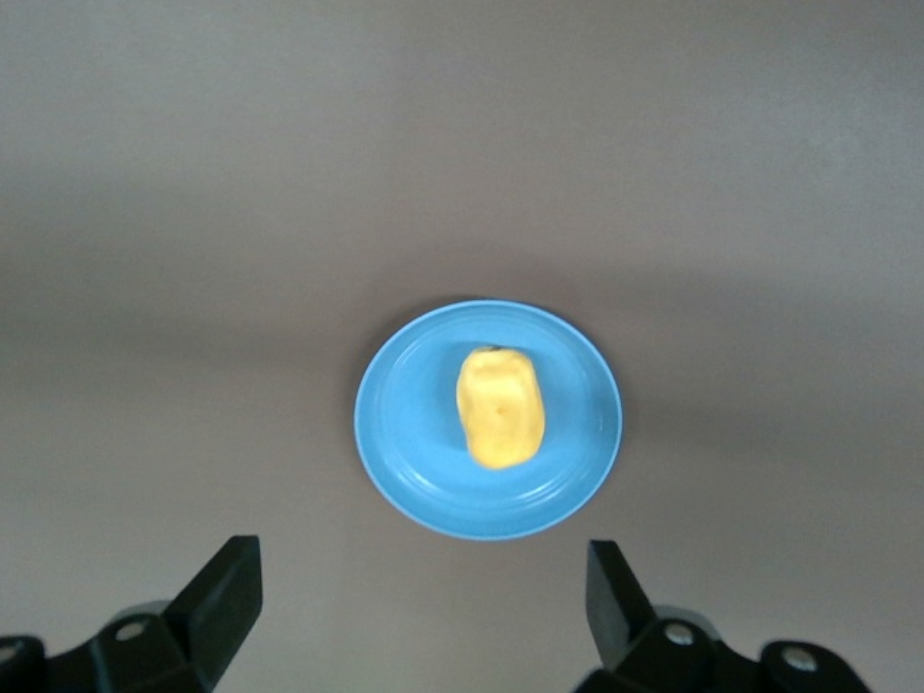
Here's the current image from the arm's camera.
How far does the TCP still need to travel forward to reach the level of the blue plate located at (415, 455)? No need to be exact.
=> 27 centimeters
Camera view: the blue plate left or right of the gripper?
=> left
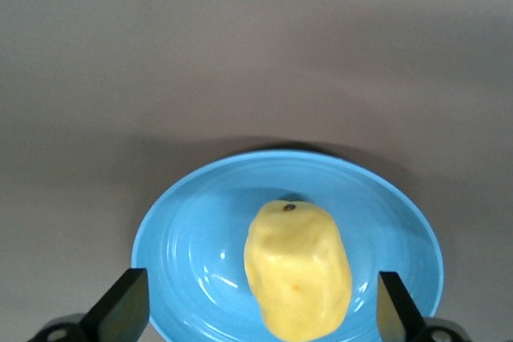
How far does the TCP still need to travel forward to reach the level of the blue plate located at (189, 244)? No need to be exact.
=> 10 centimeters
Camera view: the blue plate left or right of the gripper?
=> left
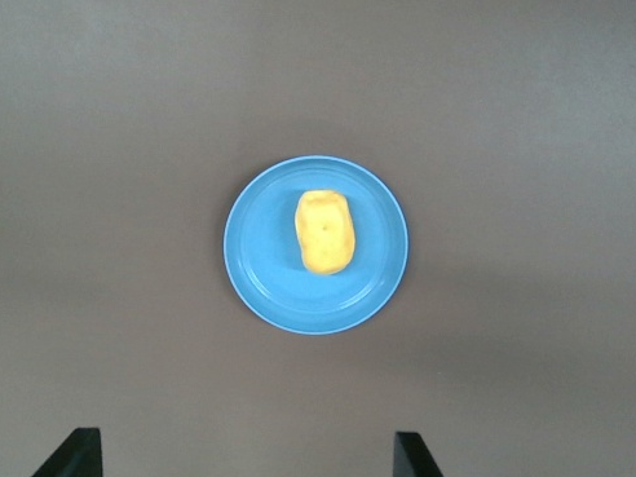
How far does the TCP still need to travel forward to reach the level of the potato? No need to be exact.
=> 35 centimeters
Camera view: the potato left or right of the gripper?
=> right
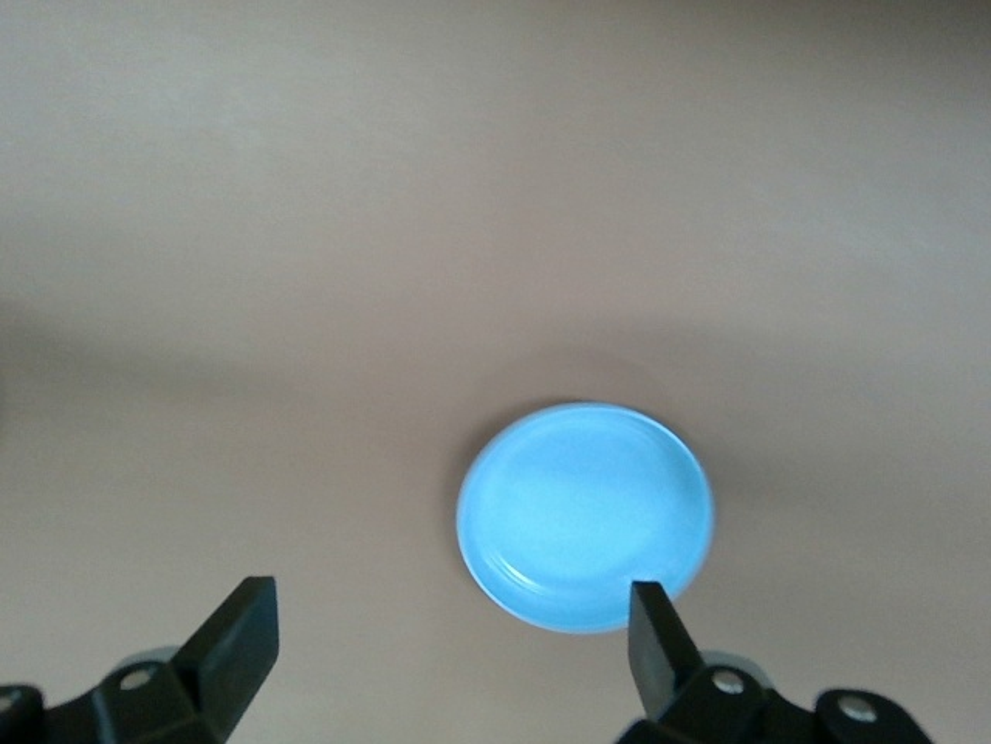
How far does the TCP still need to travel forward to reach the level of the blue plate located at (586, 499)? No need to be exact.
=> 31 centimeters
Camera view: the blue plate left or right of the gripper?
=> right
